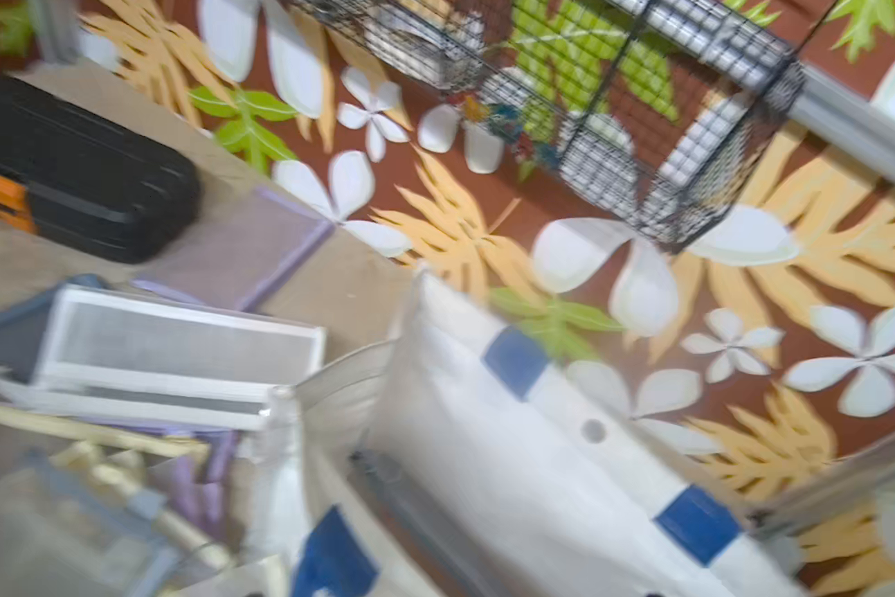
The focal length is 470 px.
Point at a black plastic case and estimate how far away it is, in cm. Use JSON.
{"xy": [1, 145], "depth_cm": 45.0}
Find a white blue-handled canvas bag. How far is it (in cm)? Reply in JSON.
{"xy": [596, 529], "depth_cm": 32.0}
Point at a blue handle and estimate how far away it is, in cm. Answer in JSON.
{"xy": [338, 569], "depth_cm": 20.6}
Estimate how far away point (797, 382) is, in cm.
54.4
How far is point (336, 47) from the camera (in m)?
0.541
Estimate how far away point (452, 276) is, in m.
0.659
